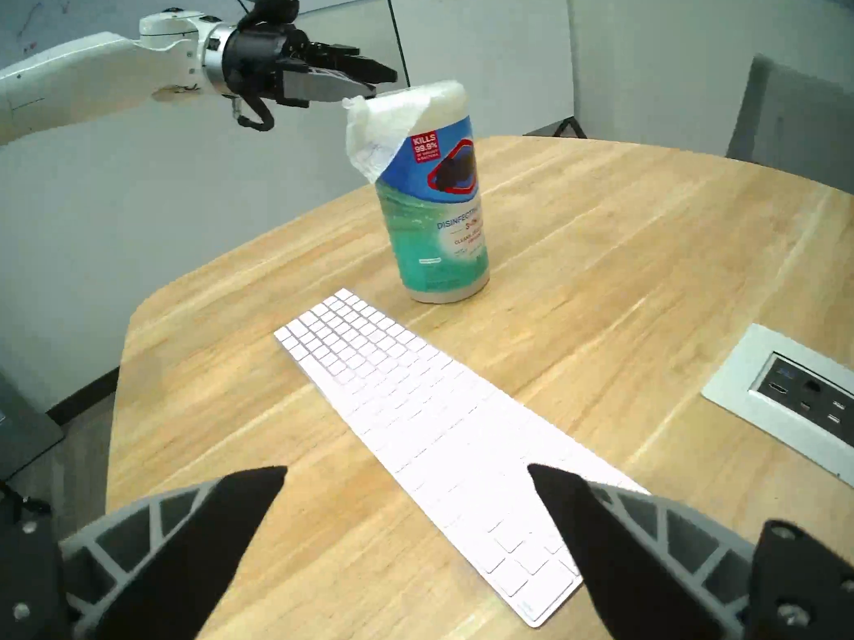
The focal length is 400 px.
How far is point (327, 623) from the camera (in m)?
0.238
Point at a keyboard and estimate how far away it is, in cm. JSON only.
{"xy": [456, 442], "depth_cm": 31.0}
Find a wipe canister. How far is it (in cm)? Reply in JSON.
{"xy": [409, 138], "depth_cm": 33.6}
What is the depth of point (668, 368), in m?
0.320
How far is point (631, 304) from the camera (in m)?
0.389
